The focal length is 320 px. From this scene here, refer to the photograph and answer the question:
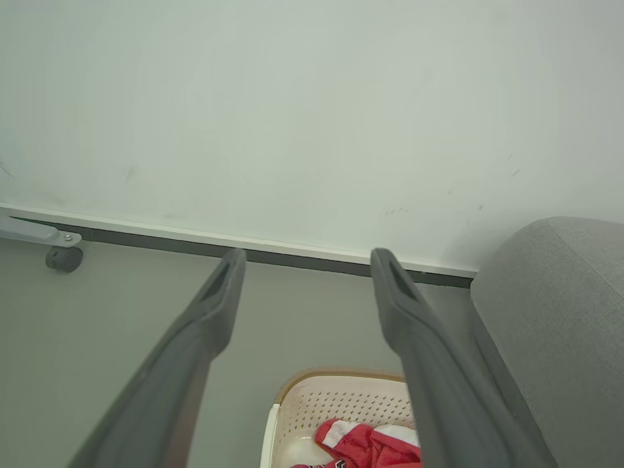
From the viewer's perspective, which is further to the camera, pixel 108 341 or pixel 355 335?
pixel 355 335

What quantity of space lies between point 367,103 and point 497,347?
51.5 cm

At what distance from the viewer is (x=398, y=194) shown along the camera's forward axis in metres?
0.681

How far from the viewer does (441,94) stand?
0.572 metres

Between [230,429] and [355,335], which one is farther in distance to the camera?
[355,335]

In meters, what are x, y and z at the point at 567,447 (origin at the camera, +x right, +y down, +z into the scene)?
(0.369, 0.308, 0.423)

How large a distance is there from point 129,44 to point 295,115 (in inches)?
11.52

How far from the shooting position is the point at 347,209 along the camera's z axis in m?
0.697

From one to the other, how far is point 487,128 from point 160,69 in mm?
604

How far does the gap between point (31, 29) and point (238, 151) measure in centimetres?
37.6

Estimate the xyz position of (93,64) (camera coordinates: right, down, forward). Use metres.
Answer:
(-0.364, -0.284, 0.515)

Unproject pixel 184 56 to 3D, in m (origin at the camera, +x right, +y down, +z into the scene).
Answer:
(-0.209, -0.294, 0.518)

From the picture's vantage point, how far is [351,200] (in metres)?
0.685

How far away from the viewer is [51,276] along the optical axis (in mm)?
605

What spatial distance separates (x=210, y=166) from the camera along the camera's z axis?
62.5cm

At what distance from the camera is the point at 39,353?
48.8 cm

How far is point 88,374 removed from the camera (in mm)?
484

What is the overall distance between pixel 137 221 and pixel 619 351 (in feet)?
2.833

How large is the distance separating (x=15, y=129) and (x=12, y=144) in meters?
0.036

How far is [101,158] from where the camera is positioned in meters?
0.602

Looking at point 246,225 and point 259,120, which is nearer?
point 259,120
